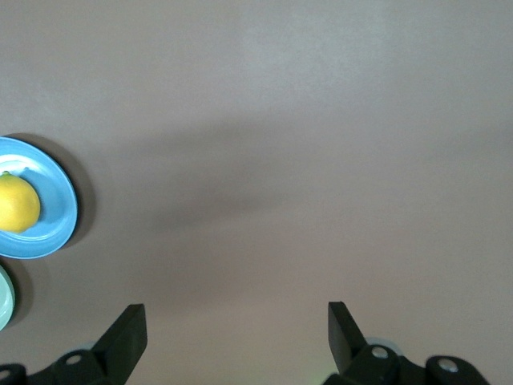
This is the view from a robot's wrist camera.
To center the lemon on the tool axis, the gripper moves thirty-three centimetres to the left and one centimetre up.
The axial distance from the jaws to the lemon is twenty-nine centimetres.
